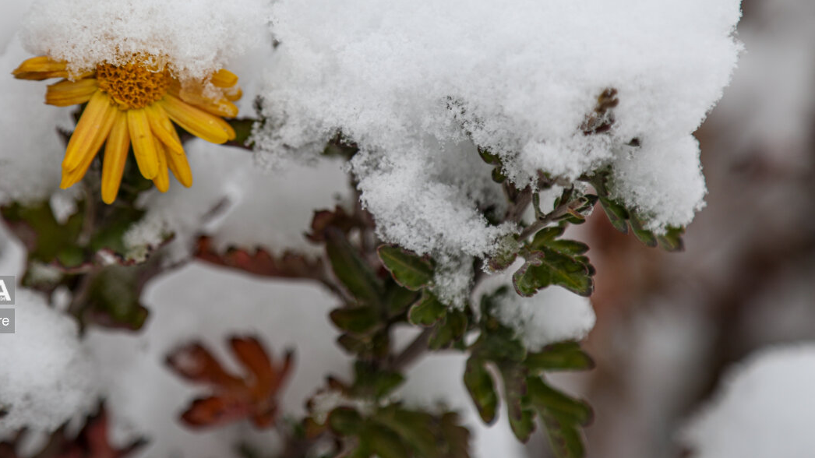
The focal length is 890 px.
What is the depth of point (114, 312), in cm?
23.1
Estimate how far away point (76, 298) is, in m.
0.23
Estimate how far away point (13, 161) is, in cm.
22.9
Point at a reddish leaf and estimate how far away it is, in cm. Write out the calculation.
Location: (259, 261)
Edges: (195, 251), (322, 271)
Span in pixels = √((322 - 195)² + (271 - 251)²) = 129 px
True span ≈ 3.4 cm
Distance from the camera = focal length × true span / span in pixels = 890 × 3.4 / 129 = 23.5 cm
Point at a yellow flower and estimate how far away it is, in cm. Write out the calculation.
Location: (134, 116)
Edges: (12, 72), (231, 128)
Span in pixels = √((231 - 12)² + (128 - 72)²) = 226 px
True span ≈ 4.7 cm
Distance from the camera = focal length × true span / span in pixels = 890 × 4.7 / 226 = 18.5 cm
